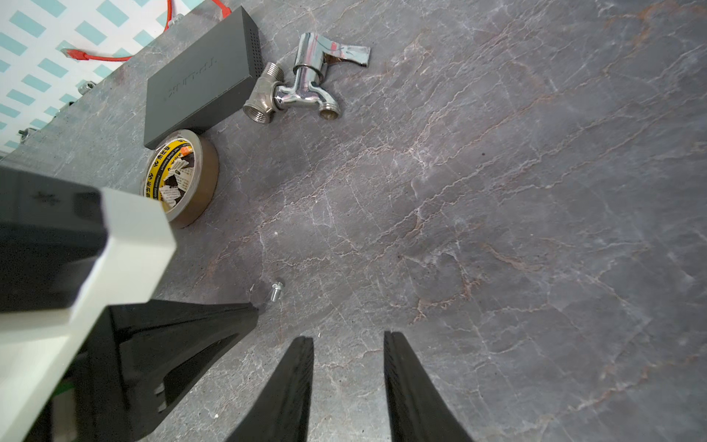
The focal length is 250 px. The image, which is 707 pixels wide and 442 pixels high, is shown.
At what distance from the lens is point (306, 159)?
0.226m

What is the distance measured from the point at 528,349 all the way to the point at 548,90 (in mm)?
150

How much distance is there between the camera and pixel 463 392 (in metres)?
0.141

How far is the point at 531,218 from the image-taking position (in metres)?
0.148

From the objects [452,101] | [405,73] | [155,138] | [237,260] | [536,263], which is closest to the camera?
[536,263]

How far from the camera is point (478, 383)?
139 millimetres

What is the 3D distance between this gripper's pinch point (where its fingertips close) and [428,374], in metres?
0.083

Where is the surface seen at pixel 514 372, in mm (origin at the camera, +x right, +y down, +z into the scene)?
(91, 81, 135)

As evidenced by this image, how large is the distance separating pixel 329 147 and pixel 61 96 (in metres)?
0.673

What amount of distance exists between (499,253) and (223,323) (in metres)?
0.184

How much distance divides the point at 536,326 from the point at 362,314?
0.101 metres

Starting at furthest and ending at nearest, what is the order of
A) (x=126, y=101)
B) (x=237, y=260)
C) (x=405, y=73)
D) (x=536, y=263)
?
(x=126, y=101), (x=237, y=260), (x=405, y=73), (x=536, y=263)

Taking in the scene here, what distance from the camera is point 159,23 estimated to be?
425 mm

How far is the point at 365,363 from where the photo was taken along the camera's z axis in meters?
0.165

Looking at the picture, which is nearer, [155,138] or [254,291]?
[254,291]

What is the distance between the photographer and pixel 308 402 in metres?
0.088

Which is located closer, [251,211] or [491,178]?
[491,178]

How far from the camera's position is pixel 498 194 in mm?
159

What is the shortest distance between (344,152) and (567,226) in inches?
6.17

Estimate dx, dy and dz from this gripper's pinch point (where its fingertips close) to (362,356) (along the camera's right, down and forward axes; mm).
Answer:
(9, 39, 71)

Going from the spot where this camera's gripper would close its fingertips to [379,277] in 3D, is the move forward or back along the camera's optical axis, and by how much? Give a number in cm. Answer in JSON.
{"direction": "forward", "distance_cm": 8.0}

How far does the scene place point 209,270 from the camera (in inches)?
9.43

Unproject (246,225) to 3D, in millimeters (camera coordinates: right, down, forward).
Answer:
(-96, 11, 235)

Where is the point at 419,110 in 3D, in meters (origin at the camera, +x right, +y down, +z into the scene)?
(0.056, -0.075, 0.194)

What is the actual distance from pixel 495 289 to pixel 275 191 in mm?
186

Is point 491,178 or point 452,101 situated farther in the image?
point 452,101

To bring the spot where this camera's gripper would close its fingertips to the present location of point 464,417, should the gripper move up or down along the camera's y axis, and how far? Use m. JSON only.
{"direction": "down", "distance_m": 0.056}
